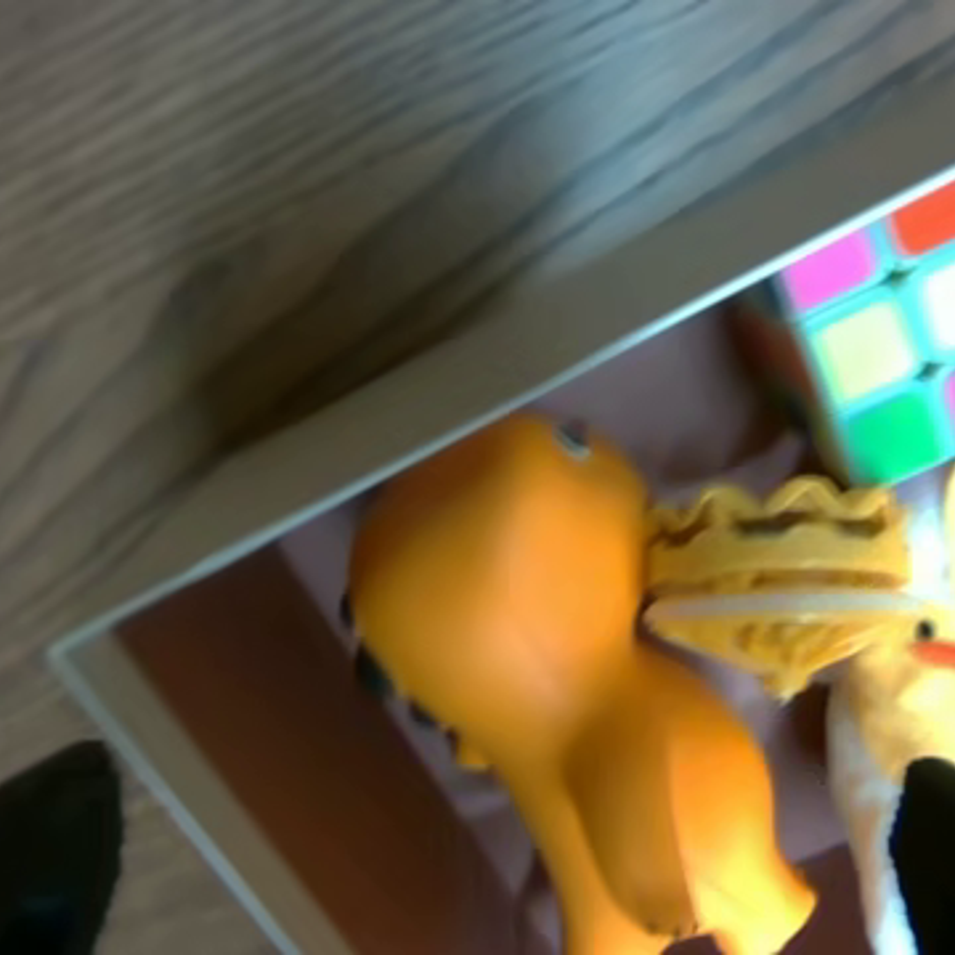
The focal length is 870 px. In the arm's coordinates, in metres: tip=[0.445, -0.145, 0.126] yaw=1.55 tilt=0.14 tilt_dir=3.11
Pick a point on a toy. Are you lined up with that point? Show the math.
Toy: at (500, 542)
Where the gripper would land: (506, 540)
Error right in the picture ≈ -0.002 m
Error up in the picture ≈ -0.001 m
Picture right, in the arm's axes = (cos(yaw), sin(yaw)) = (cos(1.55), sin(1.55)) = (0.021, 1.000)
Picture up, in the arm's axes = (-sin(yaw), cos(yaw)) = (-1.000, 0.021)
Move = error right × picture right + error up × picture up = -0.002 × (0.021, 1.000) + (-0.001) × (-1.000, 0.021) = (0.001, -0.002) m
Goal = tip + move = (0.445, -0.145) + (0.001, -0.002) = (0.446, -0.147) m
Length of the move = √(0.001² + (-0.002)²) = 0.002 m
Lined up (within 0.02 m)? 0.002 < 0.02, so yes
